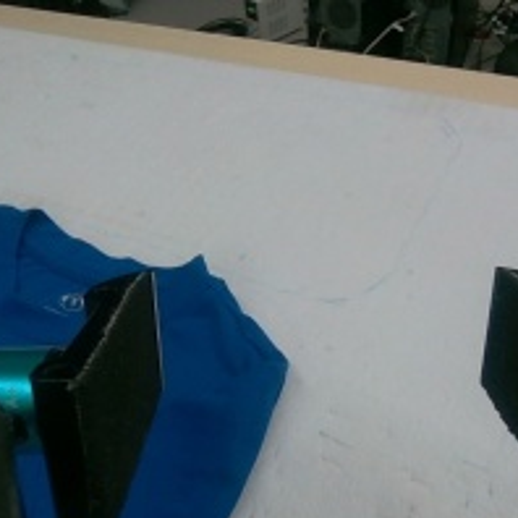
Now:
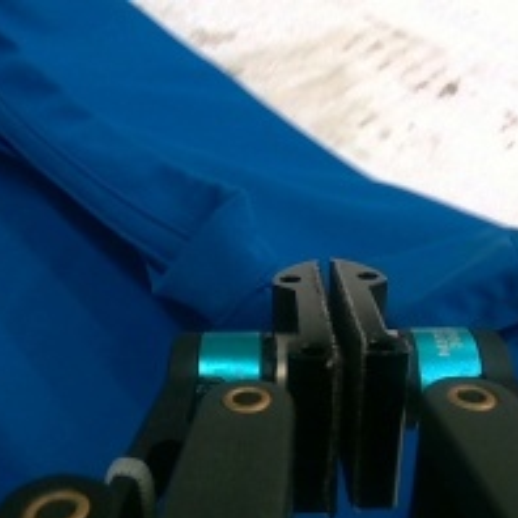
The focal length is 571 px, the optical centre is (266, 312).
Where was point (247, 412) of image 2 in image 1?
on the gripper
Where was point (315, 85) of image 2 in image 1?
out of view
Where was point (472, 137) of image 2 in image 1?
hidden
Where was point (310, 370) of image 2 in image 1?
on the gripper
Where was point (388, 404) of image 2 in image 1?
on the gripper
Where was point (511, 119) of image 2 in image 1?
hidden
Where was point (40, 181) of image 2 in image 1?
out of view
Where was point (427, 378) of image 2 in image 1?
on the gripper
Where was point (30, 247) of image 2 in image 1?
out of view
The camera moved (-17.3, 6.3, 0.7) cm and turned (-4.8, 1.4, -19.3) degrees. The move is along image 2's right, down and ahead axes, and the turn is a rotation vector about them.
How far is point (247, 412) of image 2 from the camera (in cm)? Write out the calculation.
Match in image 1: it moves with the camera, so can't triangulate
Depth by eye ≈ 6.9 cm
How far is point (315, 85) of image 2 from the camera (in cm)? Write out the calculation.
Match in image 1: out of view, so can't triangulate
Depth by eye ≈ 25.8 cm
